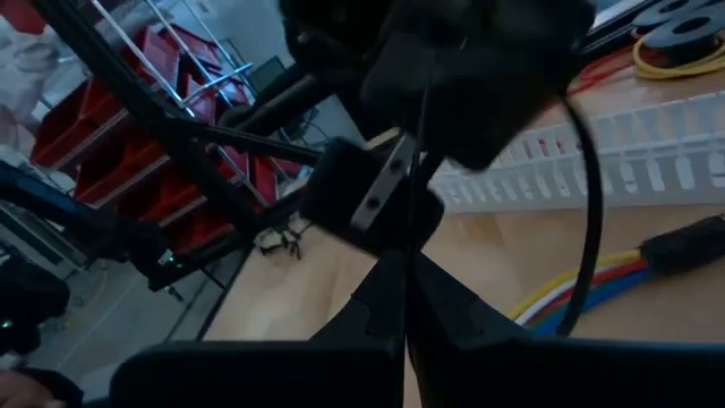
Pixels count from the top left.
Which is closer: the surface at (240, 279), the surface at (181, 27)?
the surface at (240, 279)
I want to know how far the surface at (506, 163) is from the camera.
about 289 mm
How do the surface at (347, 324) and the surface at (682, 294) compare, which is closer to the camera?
the surface at (347, 324)
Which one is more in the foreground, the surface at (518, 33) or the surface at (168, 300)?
the surface at (518, 33)
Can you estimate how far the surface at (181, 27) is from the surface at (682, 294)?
about 2813 mm
